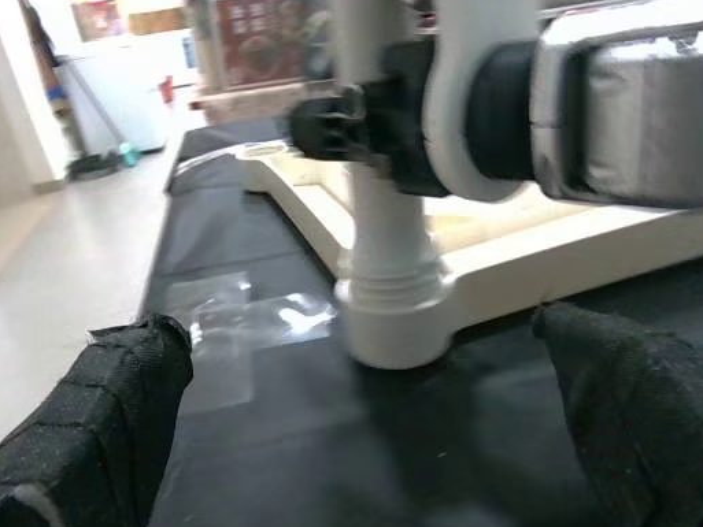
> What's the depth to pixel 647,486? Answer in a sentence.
I'd estimate 2.8 in.
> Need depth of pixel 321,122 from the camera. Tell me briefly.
Looks like 8.4 in.
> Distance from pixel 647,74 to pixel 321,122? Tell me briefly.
About 4.6 in.
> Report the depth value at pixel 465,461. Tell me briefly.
8.6 in, roughly.
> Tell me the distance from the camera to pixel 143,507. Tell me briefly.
Looks like 3.1 in.
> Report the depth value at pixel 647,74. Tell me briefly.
Depth: 5.1 in.
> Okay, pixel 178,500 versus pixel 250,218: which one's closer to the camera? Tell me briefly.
Pixel 178,500.
